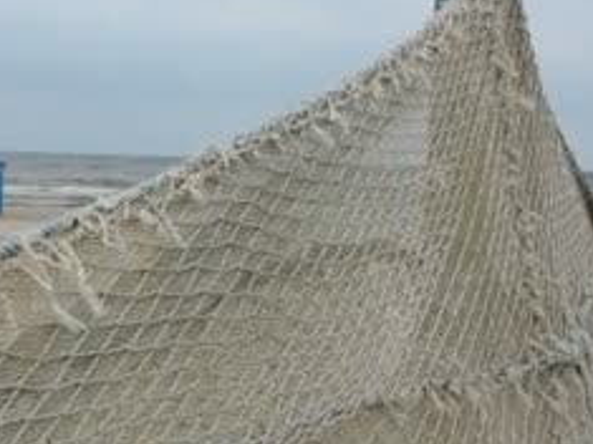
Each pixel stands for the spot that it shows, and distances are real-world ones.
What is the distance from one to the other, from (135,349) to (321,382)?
52 centimetres

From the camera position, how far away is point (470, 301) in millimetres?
2986

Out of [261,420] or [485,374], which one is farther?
[485,374]

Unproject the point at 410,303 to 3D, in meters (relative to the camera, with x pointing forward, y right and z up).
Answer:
(2.74, 0.25, -0.18)

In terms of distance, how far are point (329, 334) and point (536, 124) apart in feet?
4.82

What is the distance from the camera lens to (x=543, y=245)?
3.47 meters

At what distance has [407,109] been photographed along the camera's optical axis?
292 cm

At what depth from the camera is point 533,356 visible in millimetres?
3178

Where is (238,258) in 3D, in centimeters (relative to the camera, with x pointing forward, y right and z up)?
(219, -10, -6)

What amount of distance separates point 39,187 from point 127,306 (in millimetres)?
36489

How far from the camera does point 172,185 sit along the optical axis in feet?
6.90

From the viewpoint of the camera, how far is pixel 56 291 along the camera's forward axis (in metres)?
1.82

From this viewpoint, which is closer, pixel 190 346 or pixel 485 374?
pixel 190 346

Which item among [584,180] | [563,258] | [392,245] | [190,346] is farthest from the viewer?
[584,180]

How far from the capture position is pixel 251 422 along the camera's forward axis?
2.15 metres

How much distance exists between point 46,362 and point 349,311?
0.85 meters

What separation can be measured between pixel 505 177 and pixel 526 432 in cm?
69

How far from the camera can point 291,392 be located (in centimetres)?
226

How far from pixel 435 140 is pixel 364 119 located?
17.0 inches

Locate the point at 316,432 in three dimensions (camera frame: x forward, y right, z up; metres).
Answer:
(2.29, 0.04, -0.39)

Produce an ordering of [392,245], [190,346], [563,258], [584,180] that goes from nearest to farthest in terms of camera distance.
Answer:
[190,346], [392,245], [563,258], [584,180]

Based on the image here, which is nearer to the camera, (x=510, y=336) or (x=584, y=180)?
(x=510, y=336)

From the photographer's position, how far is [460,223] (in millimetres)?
3081
